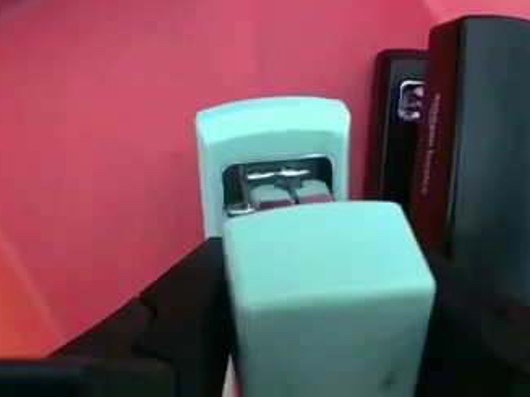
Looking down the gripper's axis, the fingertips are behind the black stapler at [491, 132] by 2.5 cm.
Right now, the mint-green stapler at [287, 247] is 3.1 cm from the gripper tips.
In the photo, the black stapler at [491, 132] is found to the right of the gripper.
